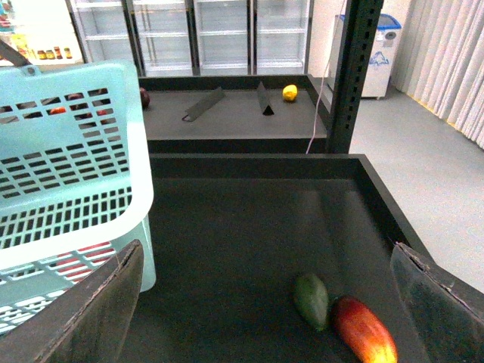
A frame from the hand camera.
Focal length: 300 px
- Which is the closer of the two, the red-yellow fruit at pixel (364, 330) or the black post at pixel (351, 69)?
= red-yellow fruit
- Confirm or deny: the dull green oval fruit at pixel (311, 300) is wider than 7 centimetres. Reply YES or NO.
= NO
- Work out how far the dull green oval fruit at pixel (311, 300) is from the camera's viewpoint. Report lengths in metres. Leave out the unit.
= 0.482
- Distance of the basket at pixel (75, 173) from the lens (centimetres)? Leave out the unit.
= 47.4
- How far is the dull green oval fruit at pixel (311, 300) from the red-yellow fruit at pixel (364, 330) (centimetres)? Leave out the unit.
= 8.5
